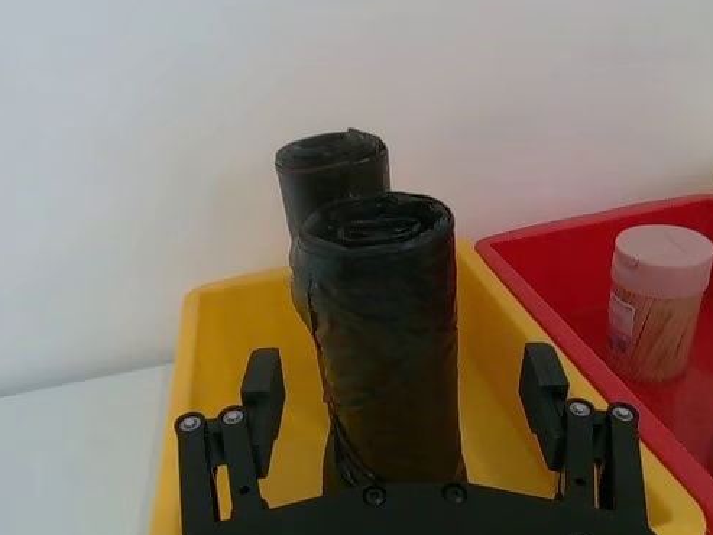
- Say the depth of pixel column 239, row 268.
- About 389 mm
- Please estimate how far pixel column 78, row 245 lies from pixel column 665, row 203.
- About 390 mm
- In terms of distance from the camera, does pixel column 78, row 245 exceed pixel column 74, row 0? Reply YES or NO.
- YES
- How much distance separates the camera from pixel column 65, row 508?
- About 313 mm
- How far back from the lens is pixel column 665, row 203?
- About 381 mm
- From this vantage point, how far off is pixel column 693, row 262?
- About 285 mm
